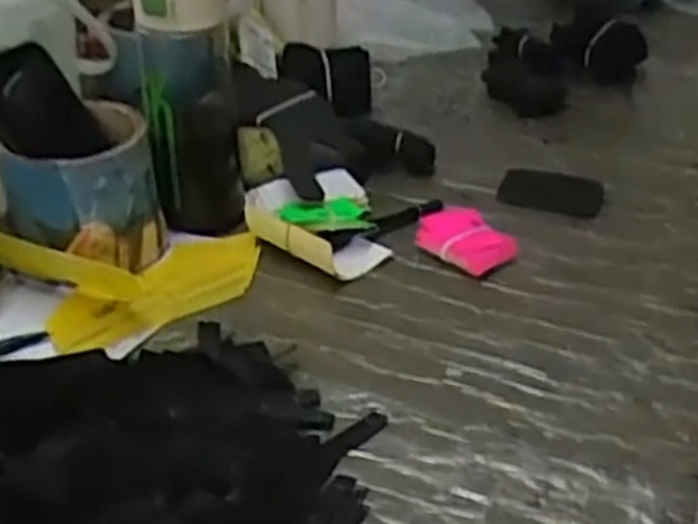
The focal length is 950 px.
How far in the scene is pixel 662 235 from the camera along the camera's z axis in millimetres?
758

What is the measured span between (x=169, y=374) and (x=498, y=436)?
0.667 feet

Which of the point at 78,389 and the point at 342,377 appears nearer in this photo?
the point at 78,389

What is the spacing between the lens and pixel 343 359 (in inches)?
24.81

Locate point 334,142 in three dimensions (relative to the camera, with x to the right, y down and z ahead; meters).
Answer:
(-0.012, -0.099, 0.795)

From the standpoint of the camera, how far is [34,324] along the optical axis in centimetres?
66.5

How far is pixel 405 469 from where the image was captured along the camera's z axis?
547 mm

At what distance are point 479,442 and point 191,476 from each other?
173 millimetres

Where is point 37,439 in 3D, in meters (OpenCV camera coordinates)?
(-0.167, 0.095, 0.516)

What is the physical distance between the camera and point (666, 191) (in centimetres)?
82.2

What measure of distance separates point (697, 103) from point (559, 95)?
0.461ft

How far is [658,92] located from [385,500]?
2.127 ft

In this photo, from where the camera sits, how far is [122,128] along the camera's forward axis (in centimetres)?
72.1

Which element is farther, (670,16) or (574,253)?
(670,16)

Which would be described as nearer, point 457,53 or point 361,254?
point 361,254

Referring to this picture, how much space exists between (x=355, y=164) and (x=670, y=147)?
31.0 centimetres

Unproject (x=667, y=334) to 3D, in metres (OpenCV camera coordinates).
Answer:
(0.221, 0.050, 0.651)

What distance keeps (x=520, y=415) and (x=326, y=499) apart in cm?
14.0

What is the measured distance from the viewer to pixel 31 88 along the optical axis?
0.716m

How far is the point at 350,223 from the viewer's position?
73.3 cm

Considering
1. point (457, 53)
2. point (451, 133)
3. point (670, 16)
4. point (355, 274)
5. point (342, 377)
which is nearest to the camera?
point (342, 377)

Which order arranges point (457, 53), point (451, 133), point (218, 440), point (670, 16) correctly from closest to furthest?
point (218, 440), point (451, 133), point (457, 53), point (670, 16)

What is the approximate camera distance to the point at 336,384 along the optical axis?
607 mm
